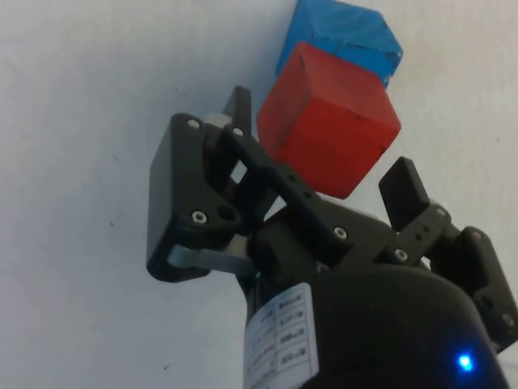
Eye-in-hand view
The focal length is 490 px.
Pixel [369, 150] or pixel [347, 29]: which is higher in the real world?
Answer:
pixel [369, 150]
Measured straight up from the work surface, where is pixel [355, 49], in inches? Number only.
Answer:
2.1
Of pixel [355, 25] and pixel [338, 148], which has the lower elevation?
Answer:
pixel [355, 25]
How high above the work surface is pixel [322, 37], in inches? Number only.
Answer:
2.0
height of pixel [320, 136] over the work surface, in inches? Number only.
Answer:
3.9
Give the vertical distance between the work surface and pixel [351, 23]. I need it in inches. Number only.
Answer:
1.2
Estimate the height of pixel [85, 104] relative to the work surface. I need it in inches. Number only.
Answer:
0.0
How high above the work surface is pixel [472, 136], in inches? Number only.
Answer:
0.0
